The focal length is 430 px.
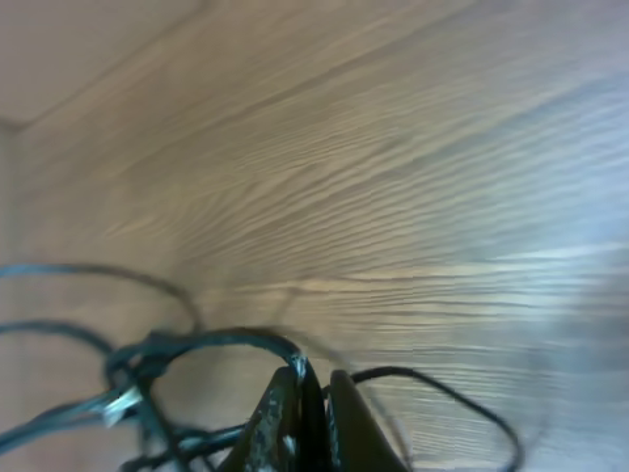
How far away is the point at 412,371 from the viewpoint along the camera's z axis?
38.0 cm

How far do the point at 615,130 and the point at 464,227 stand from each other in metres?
0.126

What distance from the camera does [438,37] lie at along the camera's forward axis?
372mm

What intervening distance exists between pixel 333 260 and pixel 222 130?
229mm

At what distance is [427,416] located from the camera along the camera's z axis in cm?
37.1

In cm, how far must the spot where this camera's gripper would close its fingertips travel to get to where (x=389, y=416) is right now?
33.2

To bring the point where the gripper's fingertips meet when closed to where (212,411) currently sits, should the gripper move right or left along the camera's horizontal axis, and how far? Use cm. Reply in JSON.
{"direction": "left", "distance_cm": 12.8}

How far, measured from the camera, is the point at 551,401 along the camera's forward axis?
31.4cm

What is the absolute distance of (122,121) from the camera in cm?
66.7

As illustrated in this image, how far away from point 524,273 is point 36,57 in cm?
73.3

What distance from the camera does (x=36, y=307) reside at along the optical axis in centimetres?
83.1

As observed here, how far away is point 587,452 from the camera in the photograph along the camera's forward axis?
300 millimetres

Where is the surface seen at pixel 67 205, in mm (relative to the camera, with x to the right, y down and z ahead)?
(-440, -55, 767)

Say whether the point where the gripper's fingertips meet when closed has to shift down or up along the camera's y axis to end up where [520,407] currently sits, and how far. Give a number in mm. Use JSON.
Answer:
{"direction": "down", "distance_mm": 99}

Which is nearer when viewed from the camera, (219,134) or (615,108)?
(615,108)

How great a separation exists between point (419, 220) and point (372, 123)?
106 millimetres

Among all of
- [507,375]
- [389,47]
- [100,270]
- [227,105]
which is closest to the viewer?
[507,375]

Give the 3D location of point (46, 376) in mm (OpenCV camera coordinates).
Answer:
(-497, 262, 798)

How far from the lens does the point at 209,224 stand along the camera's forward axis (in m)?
0.544

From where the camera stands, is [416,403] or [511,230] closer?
[511,230]

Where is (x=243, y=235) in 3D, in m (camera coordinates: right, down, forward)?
(-0.084, -0.001, 0.507)

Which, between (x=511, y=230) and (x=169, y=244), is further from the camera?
(x=169, y=244)

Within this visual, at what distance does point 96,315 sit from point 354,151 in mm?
529

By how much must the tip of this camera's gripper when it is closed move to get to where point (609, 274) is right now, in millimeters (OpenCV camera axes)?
(208, -7, 199)

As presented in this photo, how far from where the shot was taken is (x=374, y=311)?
0.403 meters

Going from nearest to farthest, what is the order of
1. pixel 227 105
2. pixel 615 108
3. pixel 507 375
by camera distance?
pixel 615 108, pixel 507 375, pixel 227 105

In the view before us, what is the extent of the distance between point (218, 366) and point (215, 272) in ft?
0.381
